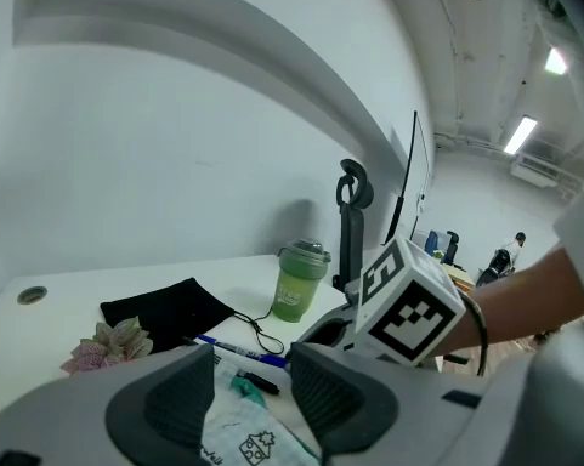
### how far away is the spot at pixel (111, 118) from the camera in this shot
(Unit: centimetres) Roughly is fine. Write numbers in words.
Twenty-six centimetres.

### What's the depth of the spot at pixel (159, 261) in this frame? (Unit: centimetres) Roughly is fine. Write numbers in words.
Forty-two centimetres.

### Taking 10 centimetres as the threshold, is the spot at pixel (200, 336) beyond it from the camera?
Yes.

### How far from the camera would you say the spot at pixel (216, 187) is? (Unit: centimetres) Roughly is fine. Write numbers in words.
Fifty-three centimetres.

### Camera-to-spot at pixel (192, 250) range? (Unit: centimetres) Roughly is fine. Write numbers in words.
Forty-nine centimetres.

### depth check: the spot at pixel (228, 242) vs the spot at pixel (318, 312), which is farther
The spot at pixel (228, 242).

